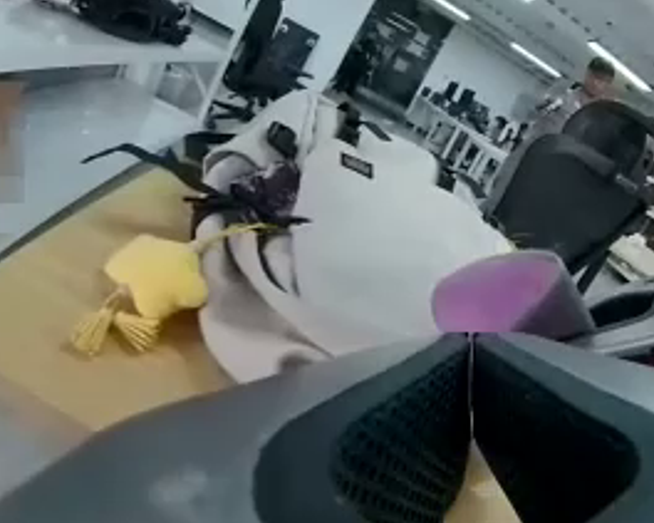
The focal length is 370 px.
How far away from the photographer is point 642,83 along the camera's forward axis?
10.152ft

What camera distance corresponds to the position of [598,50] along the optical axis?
10.862 ft

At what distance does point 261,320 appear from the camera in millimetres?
276

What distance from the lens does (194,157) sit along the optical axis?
50.1 cm

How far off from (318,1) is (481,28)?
2.455 metres

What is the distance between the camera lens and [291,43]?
5.059 meters

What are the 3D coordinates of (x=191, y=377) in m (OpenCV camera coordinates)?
(-0.091, 0.078, 0.268)

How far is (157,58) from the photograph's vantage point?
128.1 centimetres

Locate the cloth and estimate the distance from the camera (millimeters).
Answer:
(509, 296), 192 millimeters

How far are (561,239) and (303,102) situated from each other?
2.684ft

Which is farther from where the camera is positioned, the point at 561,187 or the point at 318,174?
the point at 561,187

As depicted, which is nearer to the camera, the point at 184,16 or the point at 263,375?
the point at 263,375

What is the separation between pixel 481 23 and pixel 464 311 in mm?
5100

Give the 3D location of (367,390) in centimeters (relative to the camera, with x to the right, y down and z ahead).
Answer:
(0.8, 2.8, 8.3)

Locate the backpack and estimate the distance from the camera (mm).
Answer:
[315, 263], 297 mm

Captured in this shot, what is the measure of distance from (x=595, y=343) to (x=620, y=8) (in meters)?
4.521

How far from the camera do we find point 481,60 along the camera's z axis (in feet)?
13.523

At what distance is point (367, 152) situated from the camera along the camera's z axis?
50.6cm

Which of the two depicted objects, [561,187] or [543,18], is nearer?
[561,187]
